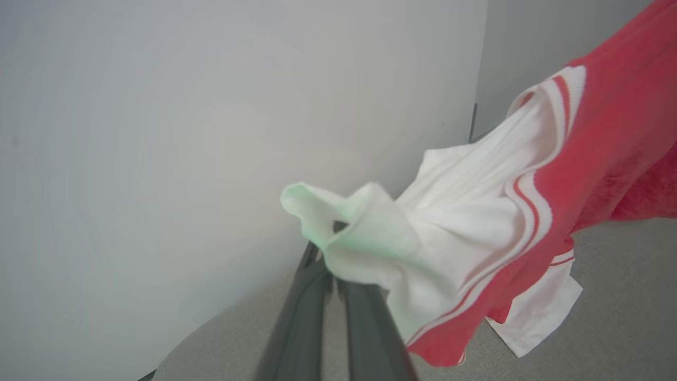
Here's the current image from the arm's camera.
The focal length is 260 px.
Query: Check whether the distance from the camera to the spot at 195,135 is below 200 mm.
Result: no
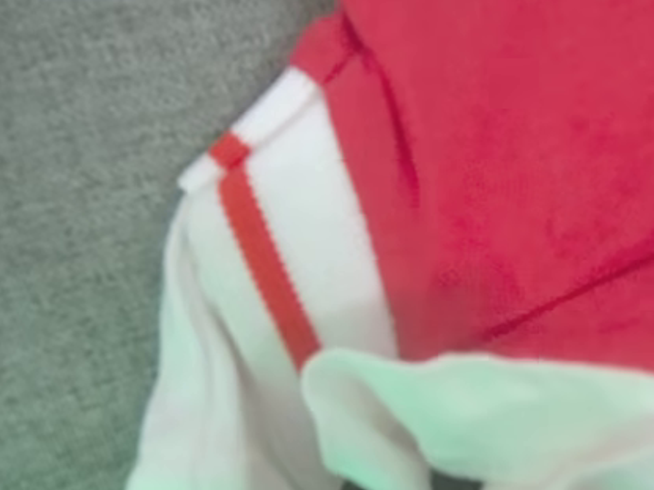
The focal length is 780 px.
Query: Check whether the distance from the camera to the spot at 528,40 is below 210 mm.
Result: yes
